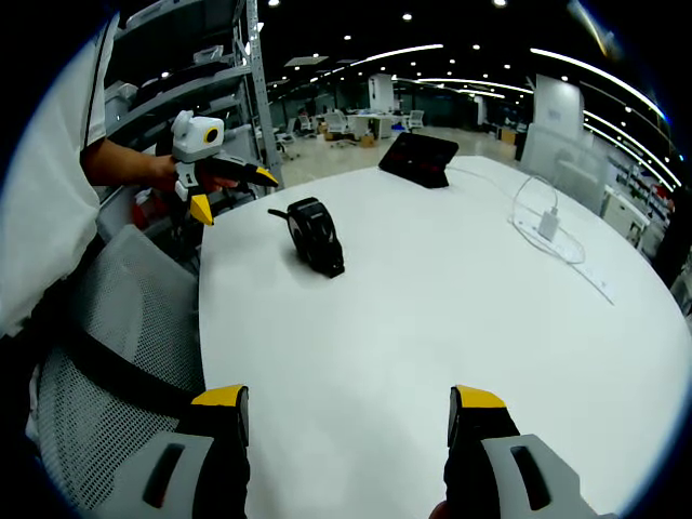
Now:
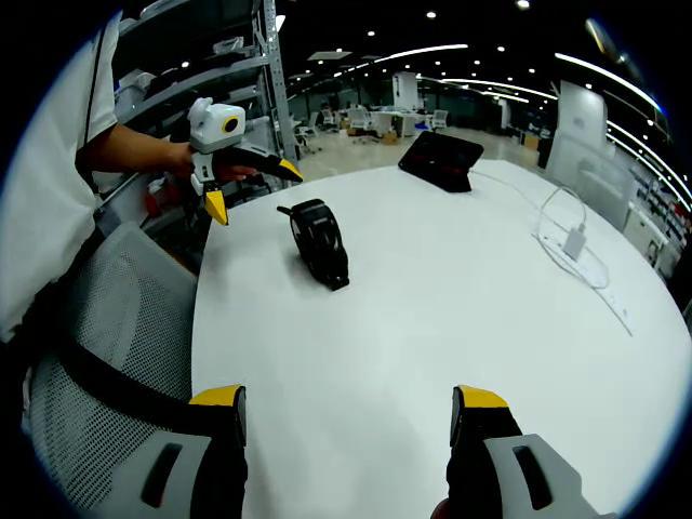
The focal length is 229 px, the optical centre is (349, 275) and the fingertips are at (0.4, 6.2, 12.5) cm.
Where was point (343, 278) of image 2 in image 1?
[339, 266]
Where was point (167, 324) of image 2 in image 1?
[172, 322]
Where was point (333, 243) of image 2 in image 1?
[329, 235]
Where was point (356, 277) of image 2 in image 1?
[350, 266]
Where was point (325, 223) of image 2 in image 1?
[322, 217]
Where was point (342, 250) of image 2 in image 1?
[336, 242]
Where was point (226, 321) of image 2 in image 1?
[228, 319]
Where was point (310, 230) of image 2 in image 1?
[308, 224]
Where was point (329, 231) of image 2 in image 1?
[325, 224]
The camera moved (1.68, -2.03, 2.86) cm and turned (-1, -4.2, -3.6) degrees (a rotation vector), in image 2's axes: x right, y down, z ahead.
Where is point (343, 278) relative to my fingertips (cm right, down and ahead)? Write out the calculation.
Match in image 1: (339, 266)
Lens distortion: small
With the camera's turn undone = (339, 266) rotated by (1, 4.2, 3.6) degrees = (356, 262)
Shift in y = 262 - 278 = -16 px
Pixels from centre = 262 - 275 = -13 px
Depth = (focal length × move down - pixels from centre × move ahead) / shift = (229 × (-2.03) - (-13) × 2.86) / (-16) = (-464.87 - (-37.18)) / (-16) = -427.69 / (-16) = 26.7 cm
Right of the camera = (x - centre x) × depth / focal length = (343 - 349) × 26.7 / 229 = -0.7 cm
Down from the camera = (y - centre y) × depth / focal length = (278 - 275) × 26.7 / 229 = 0.3 cm
From the fingertips = (right, down, depth) - fingertips = (-0.7, 0.3, 26.7) - (0.4, 6.2, 12.5) = (-1.1, -5.9, 14.2) cm
Between the fingers? no
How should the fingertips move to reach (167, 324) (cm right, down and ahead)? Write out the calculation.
Match in image 1: (172, 322)
Lens distortion: too large to triangulate
Depth ≈ 23.0 cm
Right of the camera ≈ -24.4 cm
Down from the camera ≈ 6.7 cm
From the fingertips = (right, down, depth) - fingertips = (-24.4, 6.7, 23.0) - (0.4, 6.2, 12.5) = (-24.8, 0.5, 10.5) cm
Between the fingers? no
